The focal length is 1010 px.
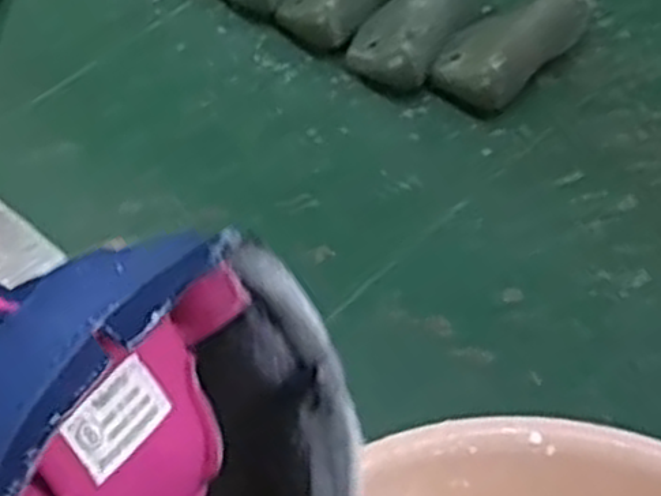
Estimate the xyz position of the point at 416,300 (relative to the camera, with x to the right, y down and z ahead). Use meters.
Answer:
(0.055, 0.036, 0.705)

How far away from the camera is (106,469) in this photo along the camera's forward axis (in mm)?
301

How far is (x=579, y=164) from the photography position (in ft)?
2.66

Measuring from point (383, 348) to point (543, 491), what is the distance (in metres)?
0.20

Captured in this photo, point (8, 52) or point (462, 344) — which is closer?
point (462, 344)

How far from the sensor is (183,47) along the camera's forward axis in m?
0.86

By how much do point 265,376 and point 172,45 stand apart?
1.861 feet

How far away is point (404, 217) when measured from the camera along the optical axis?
2.496 ft

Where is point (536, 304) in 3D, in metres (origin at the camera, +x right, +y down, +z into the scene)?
(0.134, 0.039, 0.717)

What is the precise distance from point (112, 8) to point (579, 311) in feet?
1.54

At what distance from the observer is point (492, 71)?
0.81m

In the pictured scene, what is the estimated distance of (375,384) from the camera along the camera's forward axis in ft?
2.15

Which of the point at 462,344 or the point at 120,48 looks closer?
the point at 462,344

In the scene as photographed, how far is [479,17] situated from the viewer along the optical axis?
2.934ft

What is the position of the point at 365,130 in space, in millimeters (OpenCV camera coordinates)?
(24, -93, 824)

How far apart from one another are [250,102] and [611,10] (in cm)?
32.2

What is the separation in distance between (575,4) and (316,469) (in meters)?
0.59

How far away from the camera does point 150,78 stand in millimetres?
828

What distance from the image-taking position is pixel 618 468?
1.556 ft

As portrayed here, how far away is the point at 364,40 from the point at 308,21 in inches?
1.93
